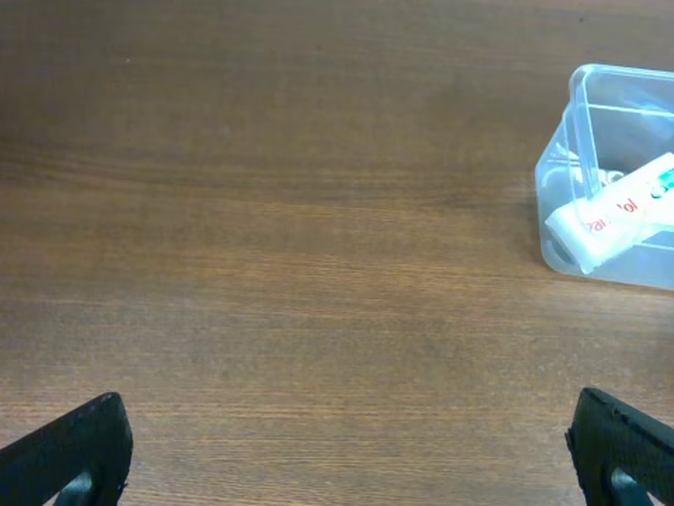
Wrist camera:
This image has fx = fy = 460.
how far behind point (560, 191), depth-wise, is point (96, 135) in cm? A rough figure will do.
9 centimeters
For this image, determine the depth of point (225, 449). I need it in cm. A rough figure will do.
29 centimeters
Give me the depth of point (428, 78). I need it in cm. A rough figure will do.
45 centimeters
farther from camera: point (382, 56) than point (323, 477)? (yes/no)
yes
